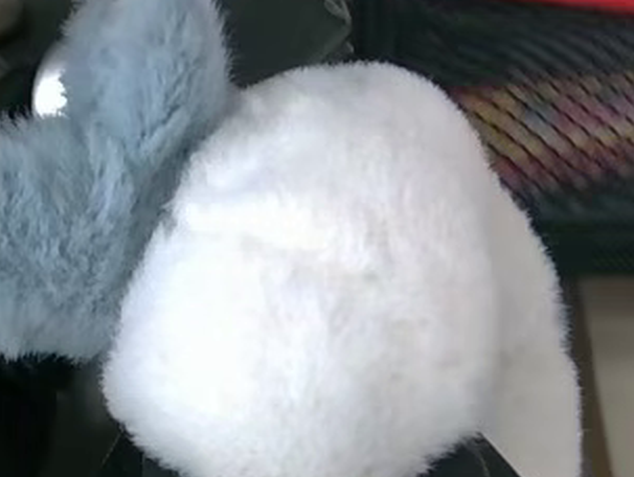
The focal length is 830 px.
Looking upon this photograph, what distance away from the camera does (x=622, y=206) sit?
19.2 cm

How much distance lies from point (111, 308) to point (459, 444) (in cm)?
3.3

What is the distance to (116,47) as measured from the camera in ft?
0.229

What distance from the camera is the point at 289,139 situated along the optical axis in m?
0.075

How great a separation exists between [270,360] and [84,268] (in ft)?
0.058

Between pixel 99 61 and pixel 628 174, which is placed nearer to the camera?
pixel 99 61

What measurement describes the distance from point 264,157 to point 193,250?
0.011 m

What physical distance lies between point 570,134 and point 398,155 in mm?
131

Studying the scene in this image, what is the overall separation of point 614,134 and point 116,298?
15.5 cm

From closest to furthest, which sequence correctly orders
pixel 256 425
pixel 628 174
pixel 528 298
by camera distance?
pixel 256 425 < pixel 528 298 < pixel 628 174

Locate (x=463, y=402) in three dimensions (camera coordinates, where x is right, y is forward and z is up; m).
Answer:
(0.013, 0.074, -0.014)

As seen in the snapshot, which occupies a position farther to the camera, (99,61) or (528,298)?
(528,298)

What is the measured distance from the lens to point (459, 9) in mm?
213

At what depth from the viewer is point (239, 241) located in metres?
0.069

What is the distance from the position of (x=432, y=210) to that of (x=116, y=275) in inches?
1.14

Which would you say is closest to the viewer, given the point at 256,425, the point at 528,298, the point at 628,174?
the point at 256,425

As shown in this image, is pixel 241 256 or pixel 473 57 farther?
pixel 473 57

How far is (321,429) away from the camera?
0.067 meters

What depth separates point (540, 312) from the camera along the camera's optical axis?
0.103m

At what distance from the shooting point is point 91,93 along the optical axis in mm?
70

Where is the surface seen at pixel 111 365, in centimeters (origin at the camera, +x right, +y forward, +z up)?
(-1.8, 7.0, -1.1)

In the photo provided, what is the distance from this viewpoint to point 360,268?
71 millimetres

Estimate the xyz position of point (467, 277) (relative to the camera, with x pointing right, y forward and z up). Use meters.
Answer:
(0.013, 0.076, -0.004)
